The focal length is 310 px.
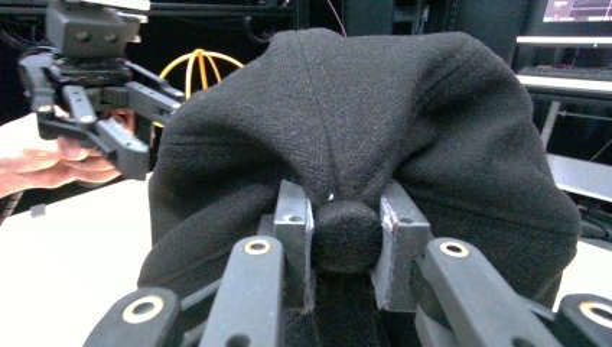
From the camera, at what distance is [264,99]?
0.092 meters

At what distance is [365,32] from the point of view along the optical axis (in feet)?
4.521

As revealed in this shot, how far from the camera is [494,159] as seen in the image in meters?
0.091

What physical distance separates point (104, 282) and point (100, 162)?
0.217m

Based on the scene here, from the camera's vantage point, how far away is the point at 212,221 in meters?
0.094

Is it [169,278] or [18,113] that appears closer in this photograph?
[169,278]

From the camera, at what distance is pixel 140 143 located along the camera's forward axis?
190 mm

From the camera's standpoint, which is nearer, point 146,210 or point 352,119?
point 352,119

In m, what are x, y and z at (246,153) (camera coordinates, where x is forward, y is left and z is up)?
(0.094, 0.018, 0.006)

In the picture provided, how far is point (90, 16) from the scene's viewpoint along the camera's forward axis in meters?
0.231

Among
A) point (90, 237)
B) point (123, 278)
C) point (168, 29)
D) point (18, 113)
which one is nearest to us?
point (123, 278)

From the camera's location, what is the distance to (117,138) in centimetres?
18.8

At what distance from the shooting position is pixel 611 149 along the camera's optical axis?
4.179ft

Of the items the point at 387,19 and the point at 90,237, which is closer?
the point at 90,237

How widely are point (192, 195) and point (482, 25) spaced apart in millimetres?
1697

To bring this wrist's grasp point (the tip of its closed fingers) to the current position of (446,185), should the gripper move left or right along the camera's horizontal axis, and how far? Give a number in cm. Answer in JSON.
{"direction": "right", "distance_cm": 3.2}

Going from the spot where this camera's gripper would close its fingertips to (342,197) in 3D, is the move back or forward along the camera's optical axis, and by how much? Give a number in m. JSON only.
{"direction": "back", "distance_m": 0.028}

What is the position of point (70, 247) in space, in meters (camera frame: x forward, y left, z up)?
(0.448, 0.339, -0.108)

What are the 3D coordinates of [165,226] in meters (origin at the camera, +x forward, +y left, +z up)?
(0.113, 0.050, -0.019)

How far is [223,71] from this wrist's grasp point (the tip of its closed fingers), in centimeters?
141.5

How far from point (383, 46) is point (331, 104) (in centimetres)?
3.4

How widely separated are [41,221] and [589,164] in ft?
5.871

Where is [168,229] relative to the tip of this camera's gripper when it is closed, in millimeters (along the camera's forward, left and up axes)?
(0, 58, -14)

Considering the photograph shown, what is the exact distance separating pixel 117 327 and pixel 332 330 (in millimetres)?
60

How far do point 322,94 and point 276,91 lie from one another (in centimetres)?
1.4

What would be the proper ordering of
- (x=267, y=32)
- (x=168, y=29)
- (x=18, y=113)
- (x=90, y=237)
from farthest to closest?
1. (x=267, y=32)
2. (x=168, y=29)
3. (x=18, y=113)
4. (x=90, y=237)

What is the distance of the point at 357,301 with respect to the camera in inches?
3.58
